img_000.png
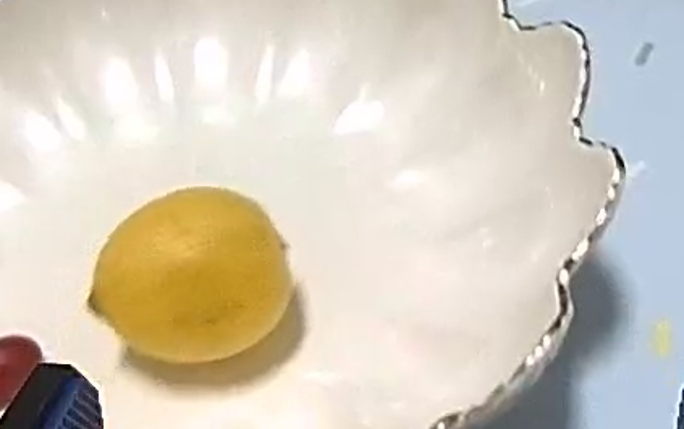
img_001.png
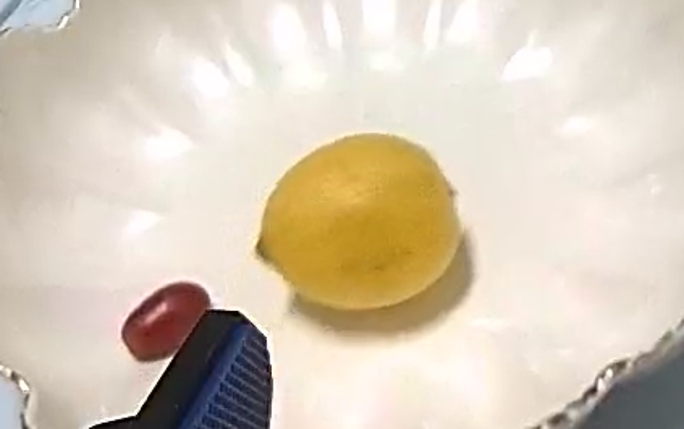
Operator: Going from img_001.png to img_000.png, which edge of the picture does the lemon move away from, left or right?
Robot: Right.
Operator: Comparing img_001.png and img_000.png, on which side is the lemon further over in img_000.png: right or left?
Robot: Left.
